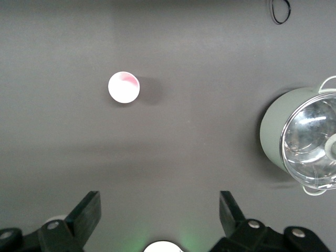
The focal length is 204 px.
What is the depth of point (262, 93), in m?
0.59
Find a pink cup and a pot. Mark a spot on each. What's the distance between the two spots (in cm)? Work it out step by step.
Pink cup: at (124, 87), depth ≈ 54.8 cm
Pot: at (274, 131), depth ≈ 52.3 cm
Offset across the image ≈ 40.9 cm
Depth offset = 54.8 − 52.3 = 2.5 cm
Distance = √(offset across the image² + depth offset²) = √(40.9² + 2.5²) = 41.0 cm
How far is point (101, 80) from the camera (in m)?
0.58
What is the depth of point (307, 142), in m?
0.57
